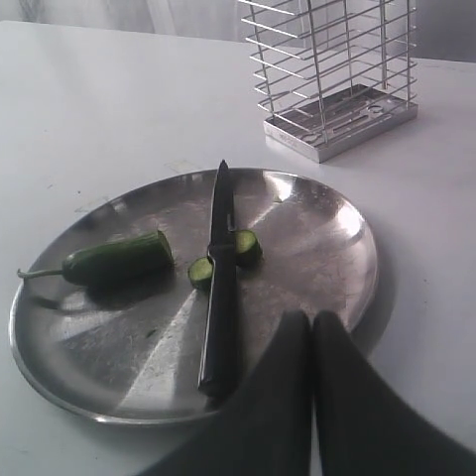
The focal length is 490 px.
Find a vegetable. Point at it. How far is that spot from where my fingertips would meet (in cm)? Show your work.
Where the fingertips would meet: pixel (300, 346), depth ≈ 12.0 cm
Vegetable: pixel (110, 263), depth ≈ 36.0 cm
Ahead = object depth - fingertip depth = 36.0 - 12.0 = 24.0 cm
Right of the fingertips ≈ -14.0 cm
Down from the fingertips ≈ 0.2 cm
Straight-line distance = sqrt(ahead^2 + right^2 + down^2) = sqrt(24.0^2 + (-14.0)^2 + 0.2^2) = 27.8 cm
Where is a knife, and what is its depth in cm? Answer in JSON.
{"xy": [220, 364], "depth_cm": 28.3}
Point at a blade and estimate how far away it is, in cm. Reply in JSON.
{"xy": [222, 213], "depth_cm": 39.6}
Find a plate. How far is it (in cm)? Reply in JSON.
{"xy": [112, 356], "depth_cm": 31.1}
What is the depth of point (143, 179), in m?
0.506
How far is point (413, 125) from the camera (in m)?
0.568
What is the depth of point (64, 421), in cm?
28.1
